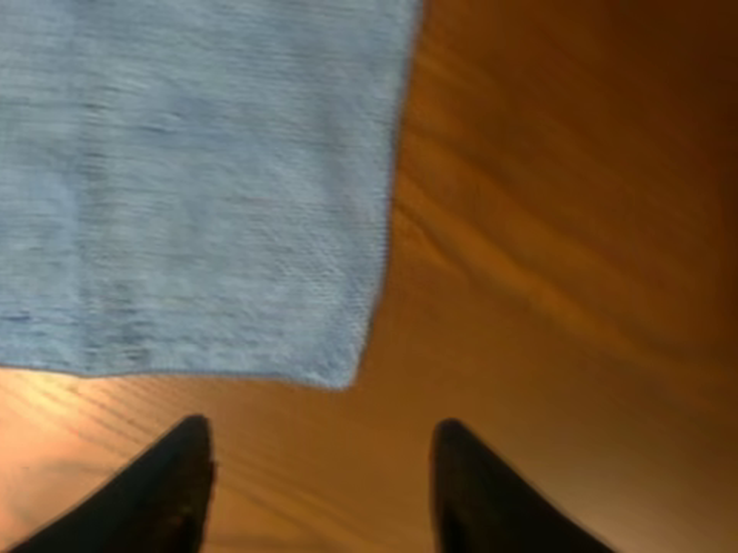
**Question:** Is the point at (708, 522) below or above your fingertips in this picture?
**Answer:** below

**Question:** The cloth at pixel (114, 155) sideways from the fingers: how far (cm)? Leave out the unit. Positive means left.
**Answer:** 10

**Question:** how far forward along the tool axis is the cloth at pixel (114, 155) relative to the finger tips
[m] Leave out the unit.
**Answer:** 0.16

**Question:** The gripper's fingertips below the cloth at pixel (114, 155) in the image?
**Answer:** yes

